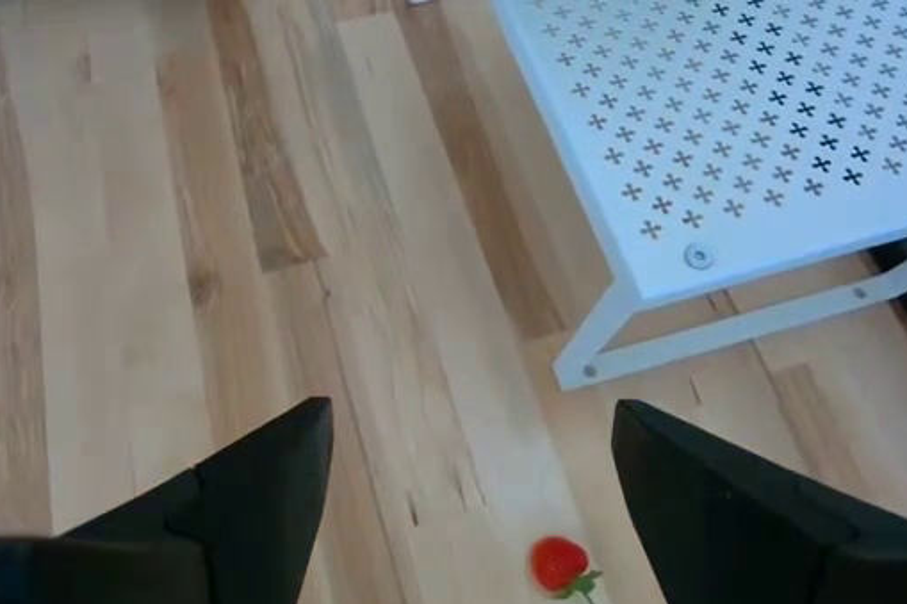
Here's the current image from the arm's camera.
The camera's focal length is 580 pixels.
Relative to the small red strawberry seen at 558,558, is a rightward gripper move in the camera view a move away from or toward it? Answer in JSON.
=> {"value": "toward"}
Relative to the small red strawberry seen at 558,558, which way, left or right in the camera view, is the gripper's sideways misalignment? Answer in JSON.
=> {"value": "left"}
